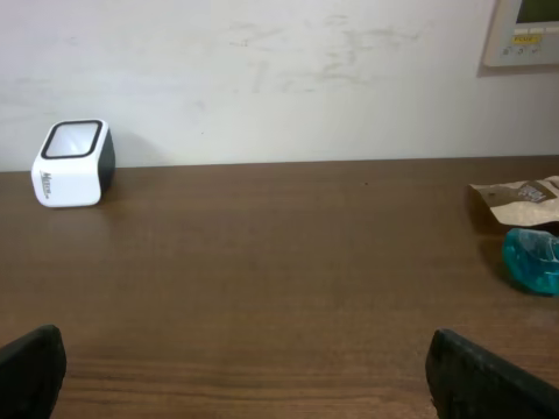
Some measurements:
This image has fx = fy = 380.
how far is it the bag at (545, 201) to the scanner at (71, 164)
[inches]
22.3 in.
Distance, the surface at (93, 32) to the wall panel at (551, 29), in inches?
25.3 in.
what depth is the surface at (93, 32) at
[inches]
20.4 in.
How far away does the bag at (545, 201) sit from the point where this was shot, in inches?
17.1 in.
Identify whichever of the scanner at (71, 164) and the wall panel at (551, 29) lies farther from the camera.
The wall panel.
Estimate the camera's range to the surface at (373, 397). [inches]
10.5 in.
